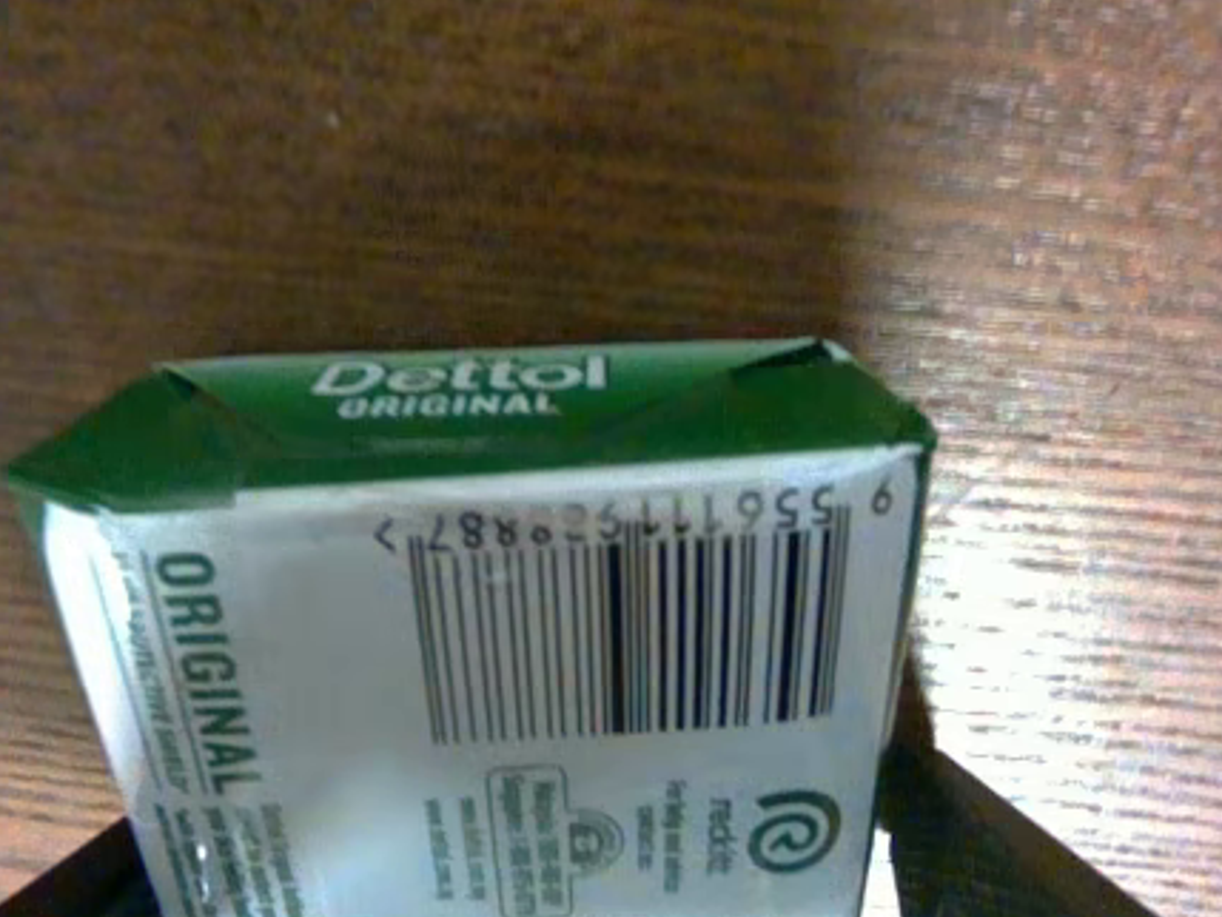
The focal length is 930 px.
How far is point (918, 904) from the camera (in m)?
0.09
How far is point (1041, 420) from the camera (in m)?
0.08
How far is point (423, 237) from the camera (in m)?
0.07
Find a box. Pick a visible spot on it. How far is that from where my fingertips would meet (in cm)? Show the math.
Where the fingertips would meet: at (545, 806), depth ≈ 9.5 cm
Box: at (482, 593), depth ≈ 5.9 cm
Forward = object depth - fingertip depth = 5.9 - 9.5 = -3.6 cm
Right of the fingertips ≈ -0.4 cm
Down from the fingertips ≈ -2.7 cm
Straight-line distance = √(forward² + right² + down²) = √((-3.6)² + (-0.4)² + (-2.7)²) = 4.5 cm
